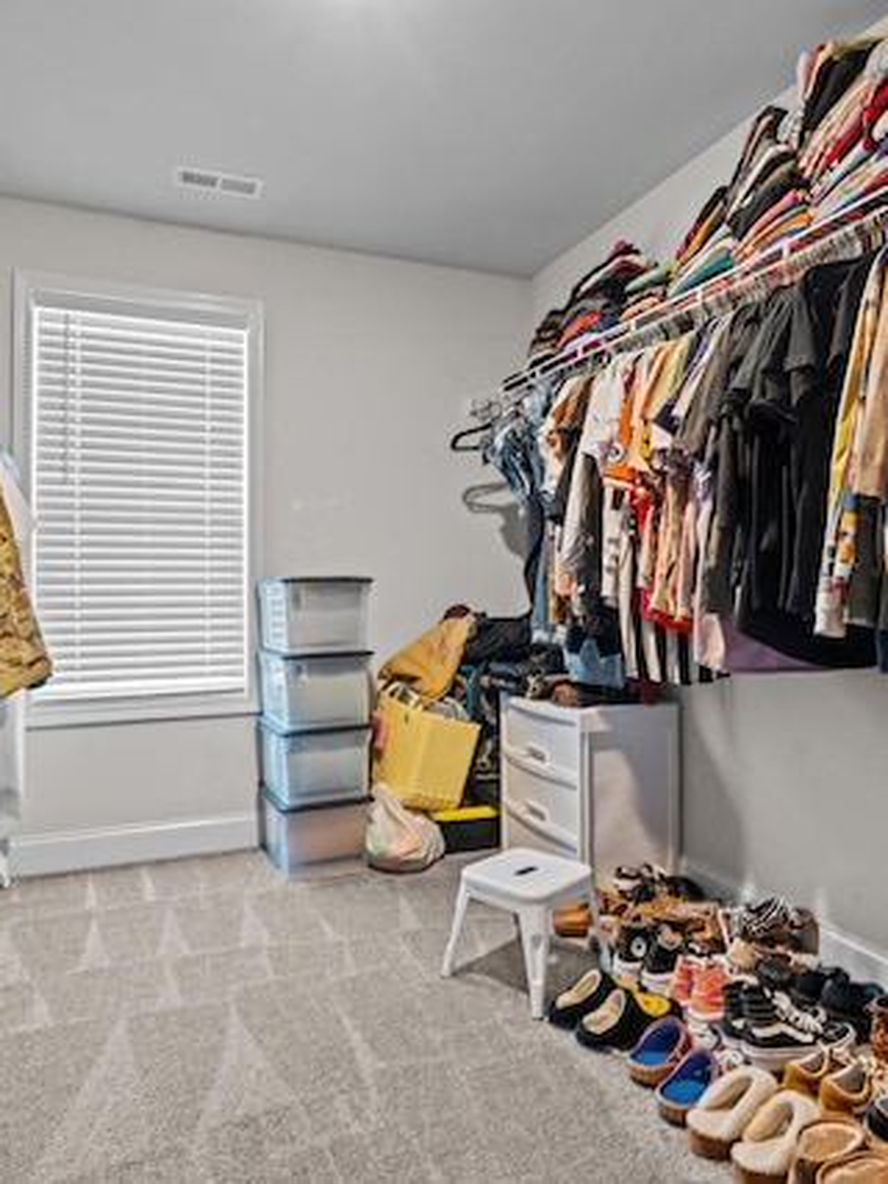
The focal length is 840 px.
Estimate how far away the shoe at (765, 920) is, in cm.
224.4
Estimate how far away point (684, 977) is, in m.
2.004
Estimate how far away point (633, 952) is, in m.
2.193
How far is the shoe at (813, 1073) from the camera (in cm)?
162.0
